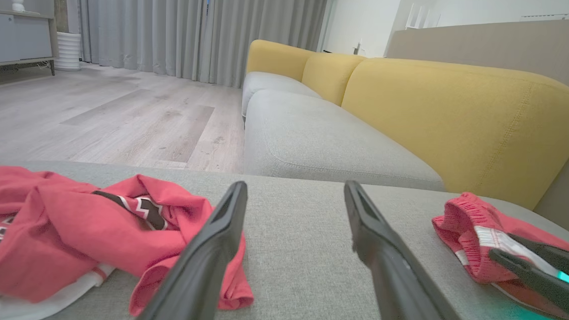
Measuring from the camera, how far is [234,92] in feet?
10.031

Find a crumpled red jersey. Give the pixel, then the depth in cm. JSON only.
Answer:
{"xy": [62, 229], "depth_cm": 15.3}

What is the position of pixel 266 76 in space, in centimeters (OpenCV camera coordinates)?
(-15.7, -73.5, 220.6)

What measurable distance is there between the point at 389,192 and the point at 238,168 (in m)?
0.888

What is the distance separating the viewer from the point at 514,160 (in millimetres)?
628

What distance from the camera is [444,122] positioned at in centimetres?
79.4

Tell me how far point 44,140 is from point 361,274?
1474 mm

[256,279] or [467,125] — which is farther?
[467,125]

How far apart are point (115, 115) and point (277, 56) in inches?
64.71

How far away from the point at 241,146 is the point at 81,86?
1628 millimetres

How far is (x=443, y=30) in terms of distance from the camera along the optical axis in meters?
1.264

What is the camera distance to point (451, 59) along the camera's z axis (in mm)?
1185

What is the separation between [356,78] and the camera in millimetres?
1502

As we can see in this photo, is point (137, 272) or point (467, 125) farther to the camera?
point (467, 125)

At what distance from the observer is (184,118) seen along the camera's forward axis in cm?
179.0

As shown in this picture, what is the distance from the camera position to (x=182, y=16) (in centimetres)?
305.5

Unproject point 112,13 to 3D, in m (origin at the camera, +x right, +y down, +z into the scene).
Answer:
(-2.000, -1.712, 2.905)

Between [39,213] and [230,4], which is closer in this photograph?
[39,213]
